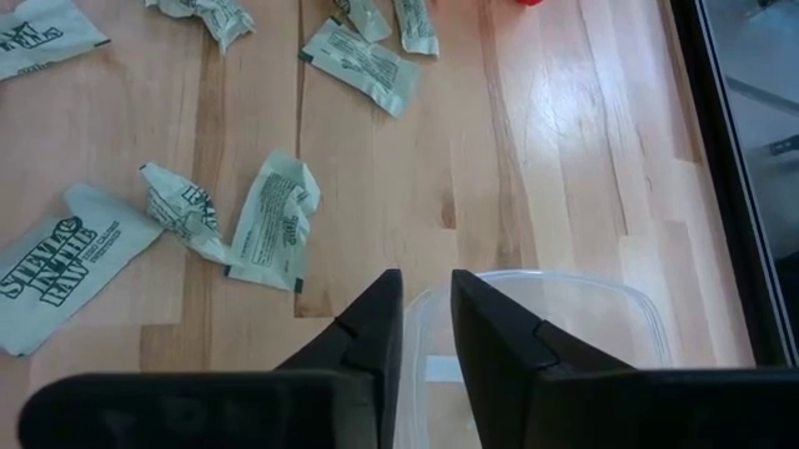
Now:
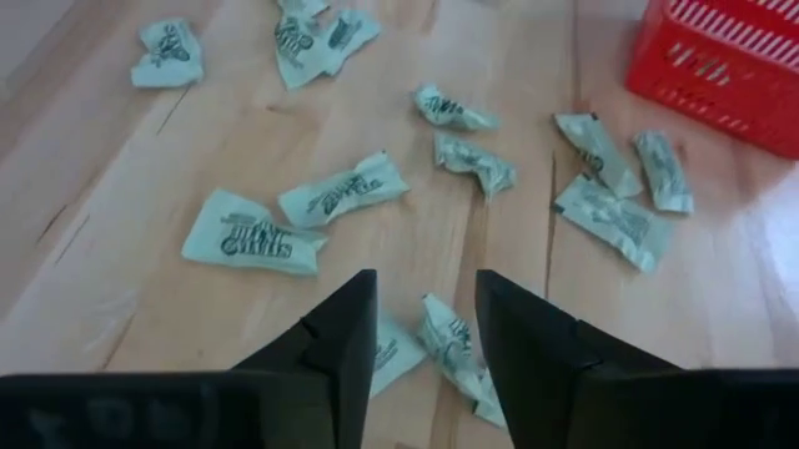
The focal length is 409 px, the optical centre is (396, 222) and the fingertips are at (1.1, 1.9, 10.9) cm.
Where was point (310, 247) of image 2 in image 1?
out of view
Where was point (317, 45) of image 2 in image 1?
out of view
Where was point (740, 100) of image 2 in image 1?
out of view
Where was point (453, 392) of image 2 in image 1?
[201, 261]
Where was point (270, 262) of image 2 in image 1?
out of view
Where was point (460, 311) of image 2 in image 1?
[199, 180]
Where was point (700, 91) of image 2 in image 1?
out of view
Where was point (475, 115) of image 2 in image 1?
out of view
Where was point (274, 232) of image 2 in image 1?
out of view
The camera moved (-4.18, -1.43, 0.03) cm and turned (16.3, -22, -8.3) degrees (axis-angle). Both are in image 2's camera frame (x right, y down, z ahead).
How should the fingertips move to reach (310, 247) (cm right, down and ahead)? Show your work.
Same point in image 1: out of view, so can't triangulate
Depth ≈ 18.2 cm
Right of the camera = (x - centre x) * depth / focal length = (310 - 396) * 18.2 / 409 = -3.8 cm
Down from the camera = (y - centre y) * depth / focal length = (247 - 222) * 18.2 / 409 = 1.1 cm
Offset = (right, down, depth) - fingertips = (-3.8, 1.1, 18.2) - (1.1, 1.9, 10.9) = (-4.9, -0.8, 7.3) cm
Between the fingers? no
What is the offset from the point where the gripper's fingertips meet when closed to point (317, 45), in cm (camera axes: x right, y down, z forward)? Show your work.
Same point in image 1: out of view, so can't triangulate
Depth ≈ 23.7 cm
Right of the camera = (x - centre x) * depth / focal length = (317 - 396) * 23.7 / 409 = -4.6 cm
Down from the camera = (y - centre y) * depth / focal length = (45 - 222) * 23.7 / 409 = -10.3 cm
Offset = (right, down, depth) - fingertips = (-4.6, -10.3, 23.7) - (1.1, 1.9, 10.9) = (-5.7, -12.2, 12.8) cm
Between the fingers? no
